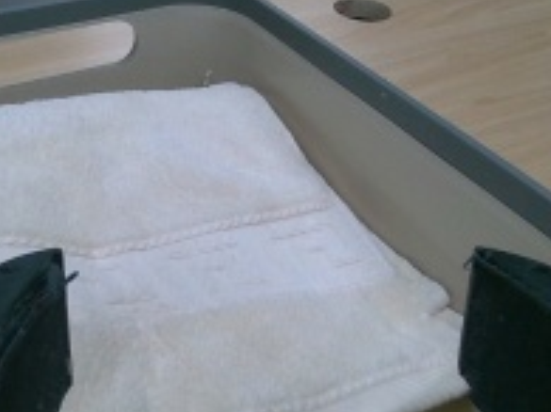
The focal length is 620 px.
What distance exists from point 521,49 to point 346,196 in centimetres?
30.6

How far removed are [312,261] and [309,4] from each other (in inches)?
14.70

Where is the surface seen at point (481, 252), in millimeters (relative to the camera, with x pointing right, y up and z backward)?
(33, -8, -103)

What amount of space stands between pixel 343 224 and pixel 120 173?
0.299 ft

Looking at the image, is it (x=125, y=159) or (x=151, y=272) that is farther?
(x=125, y=159)

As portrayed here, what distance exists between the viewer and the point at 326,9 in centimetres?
54.2

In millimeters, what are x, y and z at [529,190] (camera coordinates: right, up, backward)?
(82, 4, -212)

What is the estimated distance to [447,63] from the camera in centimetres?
48.3

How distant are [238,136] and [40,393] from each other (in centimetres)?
20.6

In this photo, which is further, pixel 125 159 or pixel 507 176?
pixel 125 159

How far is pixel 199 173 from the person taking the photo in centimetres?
24.9

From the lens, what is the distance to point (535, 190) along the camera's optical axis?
211mm

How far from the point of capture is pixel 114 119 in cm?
26.4

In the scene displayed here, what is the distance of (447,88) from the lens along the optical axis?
0.452 metres

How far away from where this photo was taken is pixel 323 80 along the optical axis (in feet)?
0.921

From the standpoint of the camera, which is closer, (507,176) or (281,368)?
(281,368)

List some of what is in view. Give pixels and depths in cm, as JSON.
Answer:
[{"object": "bin", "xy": [394, 114], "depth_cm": 25.3}, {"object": "towel", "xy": [170, 325], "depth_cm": 18.0}]

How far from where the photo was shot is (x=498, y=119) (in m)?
0.427
